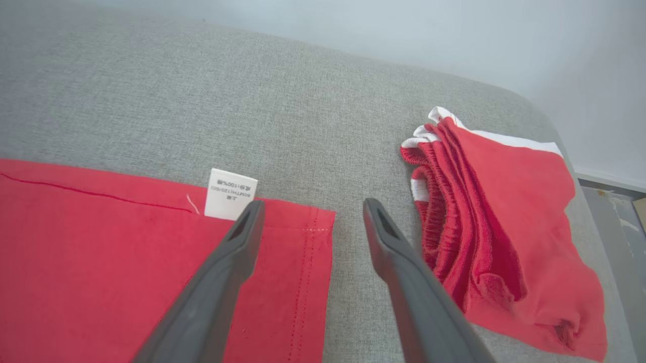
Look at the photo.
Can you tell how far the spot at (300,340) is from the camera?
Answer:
140 mm
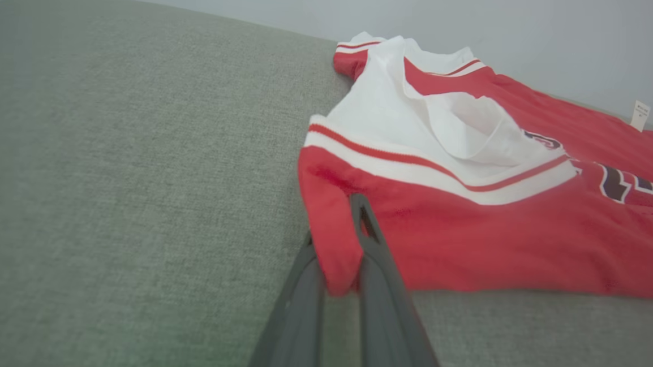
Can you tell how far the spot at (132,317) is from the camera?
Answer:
95 mm
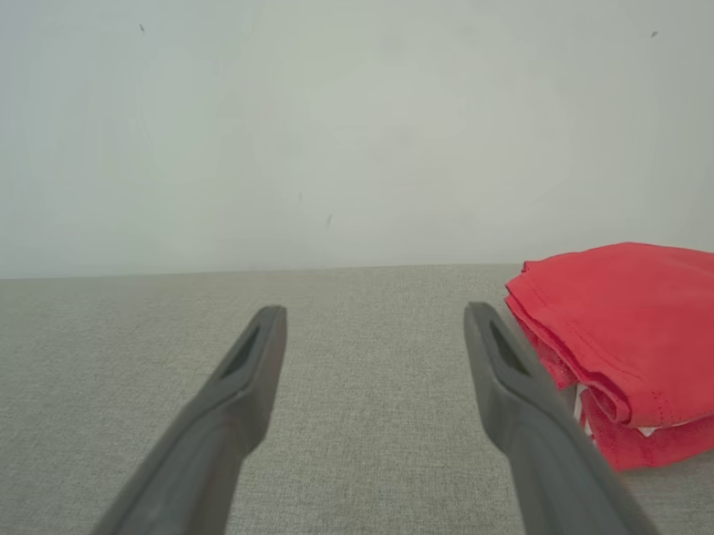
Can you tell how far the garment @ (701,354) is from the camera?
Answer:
202 mm
